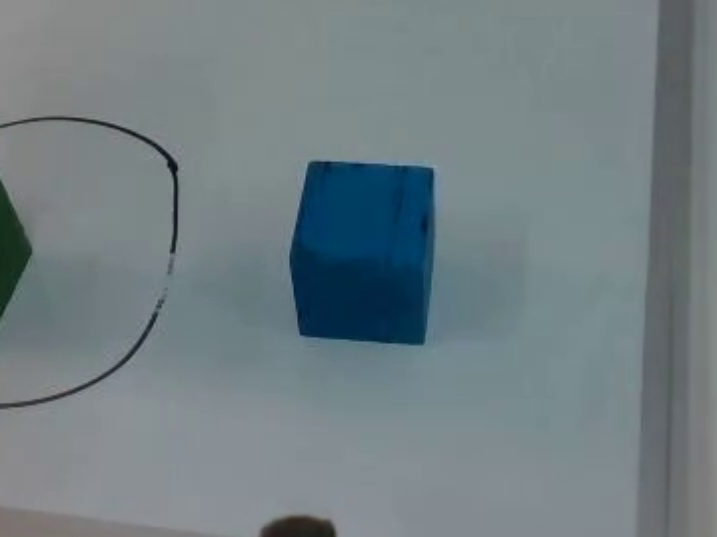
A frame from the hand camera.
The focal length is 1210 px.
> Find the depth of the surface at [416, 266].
427 millimeters, roughly.
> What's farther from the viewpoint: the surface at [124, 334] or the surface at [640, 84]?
The surface at [640, 84] is deeper.
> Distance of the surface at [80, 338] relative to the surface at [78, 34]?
Approximately 190 millimeters.
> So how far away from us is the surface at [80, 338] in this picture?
Depth: 476 millimeters.
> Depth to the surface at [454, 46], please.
I'd say 581 millimeters.
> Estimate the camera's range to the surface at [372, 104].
Around 556 millimeters.
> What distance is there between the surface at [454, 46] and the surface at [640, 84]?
Somewhere around 89 millimeters.
